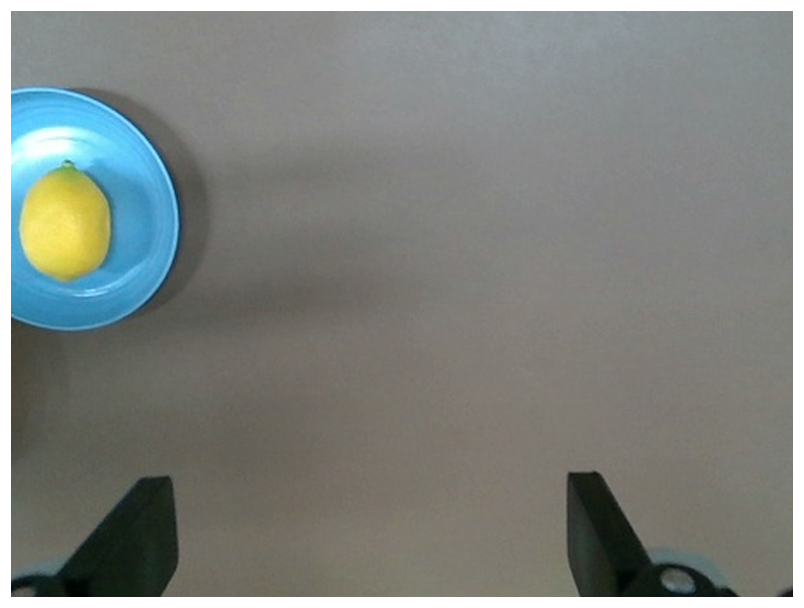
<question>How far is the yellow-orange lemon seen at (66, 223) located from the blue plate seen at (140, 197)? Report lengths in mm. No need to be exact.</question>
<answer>Around 62 mm.</answer>
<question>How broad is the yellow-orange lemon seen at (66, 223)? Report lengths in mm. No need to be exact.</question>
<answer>Around 71 mm.</answer>
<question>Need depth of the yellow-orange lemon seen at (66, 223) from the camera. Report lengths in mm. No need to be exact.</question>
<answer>Around 491 mm.</answer>
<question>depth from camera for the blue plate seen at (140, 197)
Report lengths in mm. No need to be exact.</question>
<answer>Around 536 mm.</answer>
